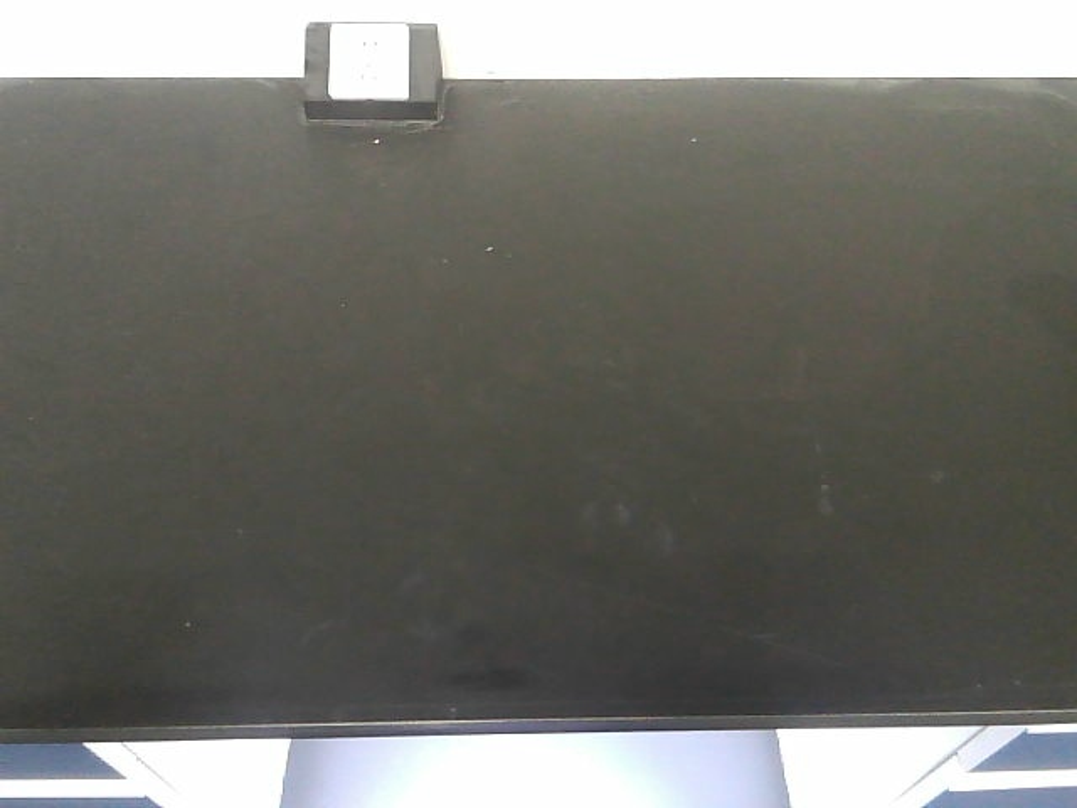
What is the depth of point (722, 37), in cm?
96.1
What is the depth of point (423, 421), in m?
0.662
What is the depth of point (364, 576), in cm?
57.1
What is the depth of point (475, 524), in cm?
59.8
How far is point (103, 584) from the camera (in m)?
0.565
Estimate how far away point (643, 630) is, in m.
0.545
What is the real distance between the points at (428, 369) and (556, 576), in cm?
22.2
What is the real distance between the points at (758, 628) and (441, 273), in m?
0.421
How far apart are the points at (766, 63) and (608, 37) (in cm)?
19.2
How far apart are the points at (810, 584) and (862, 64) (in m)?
0.701
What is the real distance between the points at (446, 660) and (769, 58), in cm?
79.9
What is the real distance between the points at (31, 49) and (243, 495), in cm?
67.8
